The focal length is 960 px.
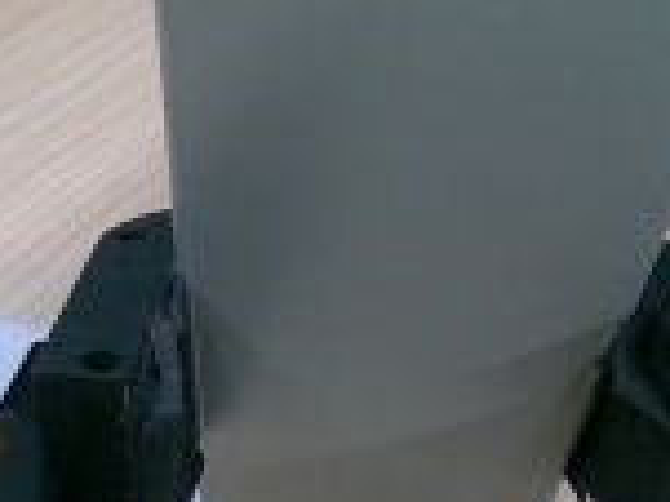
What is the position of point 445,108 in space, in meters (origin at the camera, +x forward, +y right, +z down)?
(0.068, 0.008, -0.010)

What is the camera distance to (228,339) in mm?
87

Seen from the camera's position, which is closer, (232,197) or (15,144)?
(232,197)

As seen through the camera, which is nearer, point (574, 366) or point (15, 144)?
point (574, 366)

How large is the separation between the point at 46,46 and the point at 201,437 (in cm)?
34.6

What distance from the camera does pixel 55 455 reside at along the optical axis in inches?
2.82

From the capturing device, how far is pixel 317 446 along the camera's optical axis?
0.095 metres

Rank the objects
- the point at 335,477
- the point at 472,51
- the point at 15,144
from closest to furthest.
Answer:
the point at 472,51 → the point at 335,477 → the point at 15,144

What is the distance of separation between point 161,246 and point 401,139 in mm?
32

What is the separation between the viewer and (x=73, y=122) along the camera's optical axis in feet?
1.203

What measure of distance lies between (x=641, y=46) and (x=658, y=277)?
33 millimetres

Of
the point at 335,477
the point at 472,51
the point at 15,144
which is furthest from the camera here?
the point at 15,144

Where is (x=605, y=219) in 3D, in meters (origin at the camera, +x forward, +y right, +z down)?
(0.074, 0.020, -0.002)

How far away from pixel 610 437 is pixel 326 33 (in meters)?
0.045

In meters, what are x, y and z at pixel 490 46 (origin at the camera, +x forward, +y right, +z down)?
(0.065, 0.010, -0.014)

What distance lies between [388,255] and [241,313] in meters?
0.015

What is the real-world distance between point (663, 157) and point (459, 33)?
18 mm

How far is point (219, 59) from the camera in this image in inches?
2.66

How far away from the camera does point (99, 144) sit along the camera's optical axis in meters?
0.356

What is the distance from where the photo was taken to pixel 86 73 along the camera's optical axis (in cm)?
39.3

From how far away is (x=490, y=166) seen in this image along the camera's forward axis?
0.071 m

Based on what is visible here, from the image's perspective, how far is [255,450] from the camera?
9.7 centimetres

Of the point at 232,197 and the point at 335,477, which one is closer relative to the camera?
the point at 232,197
